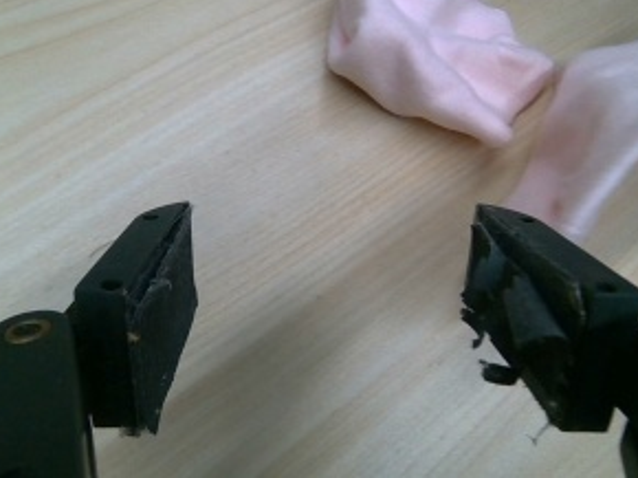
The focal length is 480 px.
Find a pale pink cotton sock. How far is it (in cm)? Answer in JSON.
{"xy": [425, 47], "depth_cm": 14.7}
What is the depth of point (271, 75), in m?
0.163
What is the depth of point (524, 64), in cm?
16.7
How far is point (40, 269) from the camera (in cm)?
12.9
